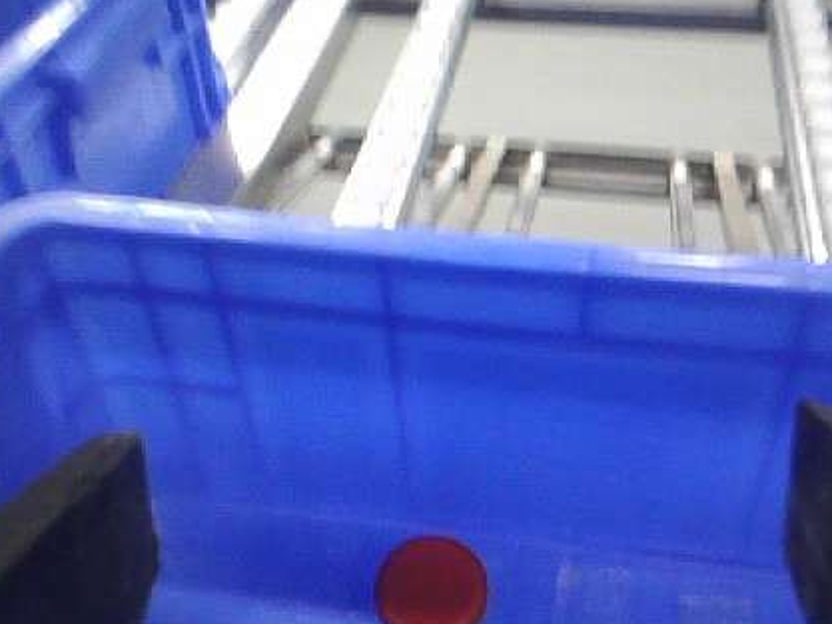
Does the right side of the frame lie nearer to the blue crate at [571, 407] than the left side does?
yes

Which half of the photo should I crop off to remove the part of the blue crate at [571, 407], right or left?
right

